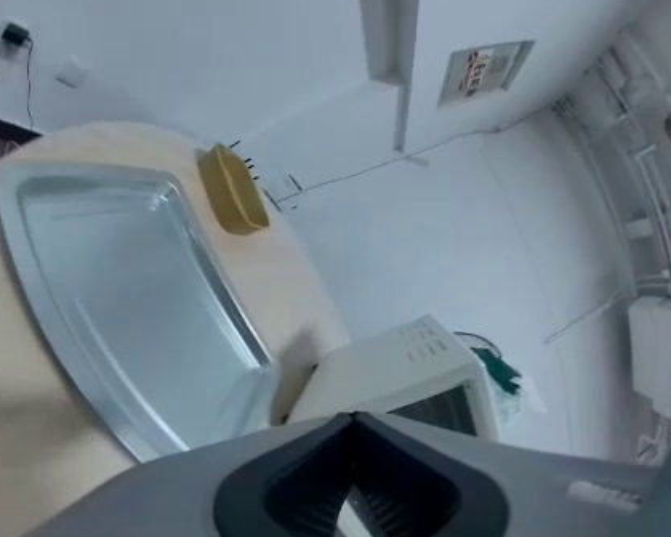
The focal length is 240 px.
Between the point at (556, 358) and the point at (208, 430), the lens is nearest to the point at (208, 430).
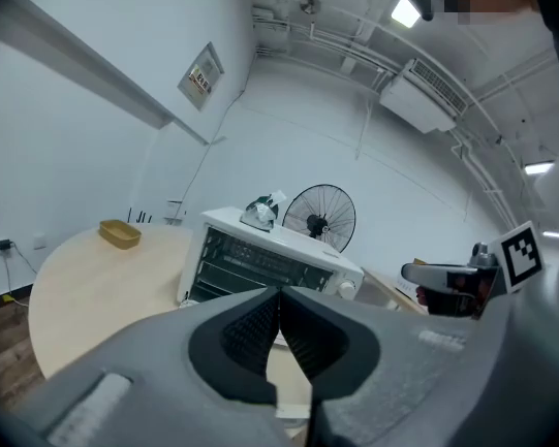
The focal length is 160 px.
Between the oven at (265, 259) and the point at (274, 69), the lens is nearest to the oven at (265, 259).
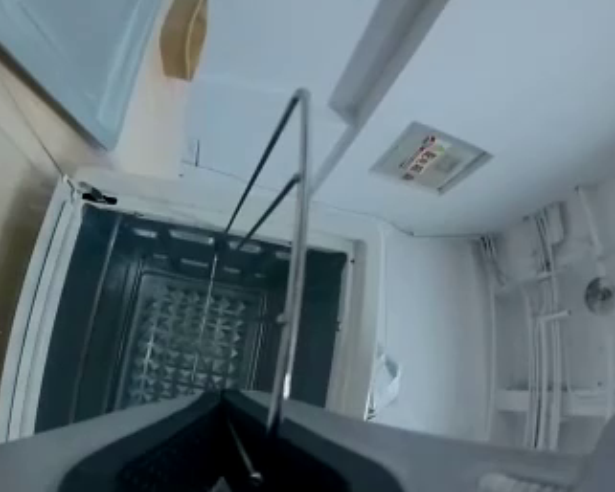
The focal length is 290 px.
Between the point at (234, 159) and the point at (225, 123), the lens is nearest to the point at (225, 123).
